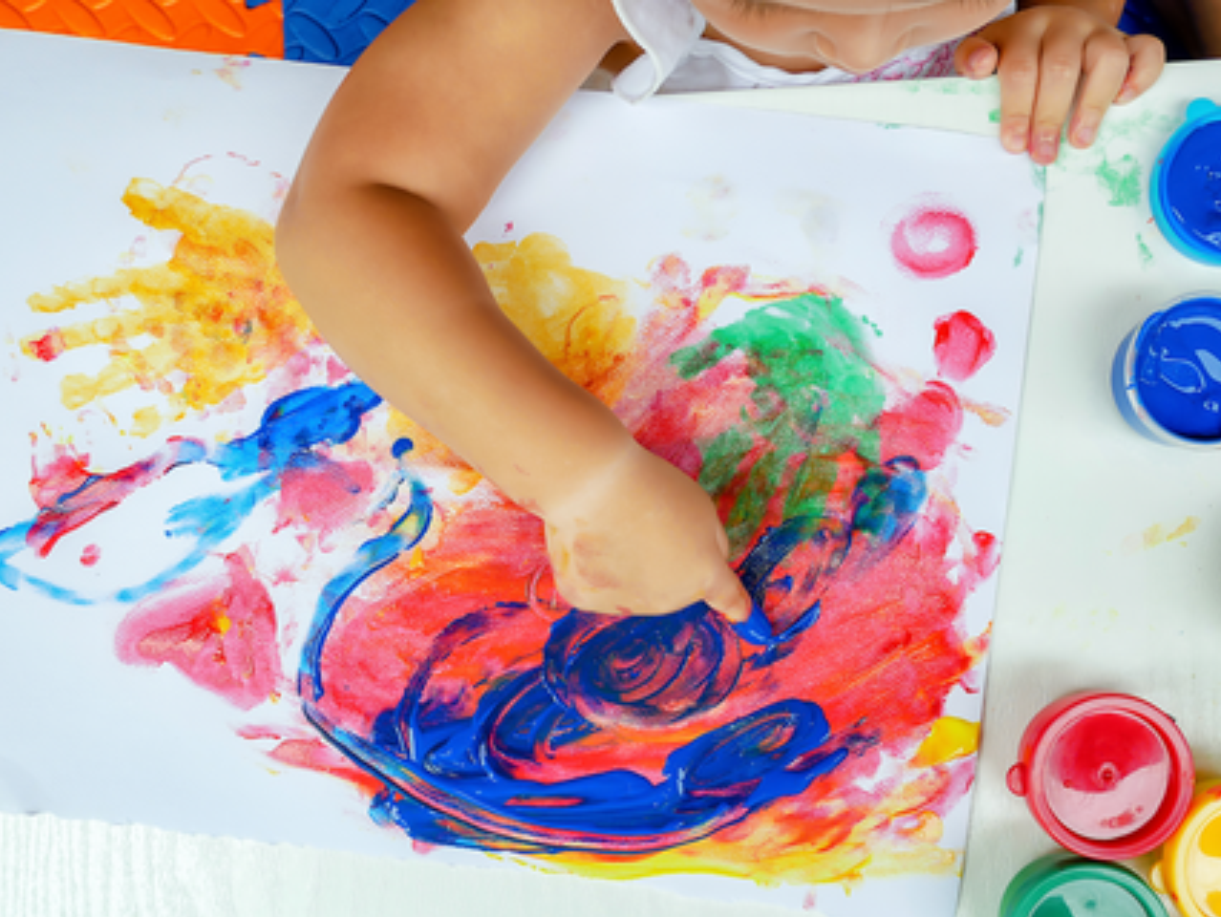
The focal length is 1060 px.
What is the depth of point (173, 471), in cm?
32.0
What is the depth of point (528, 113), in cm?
30.3
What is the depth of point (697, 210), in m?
0.32
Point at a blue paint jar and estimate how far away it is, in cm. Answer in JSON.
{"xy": [1199, 373], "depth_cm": 30.9}
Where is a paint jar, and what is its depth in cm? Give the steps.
Pixel: (1104, 775)
Edge pixels: (1021, 743), (1188, 806)
Apparent size = √((1188 − 1021)² + (806 − 743)²) = 178 px
True size ≈ 5.0 cm
Distance = focal length × true size / apparent size = 1060 × 5.0 / 178 = 29.8 cm
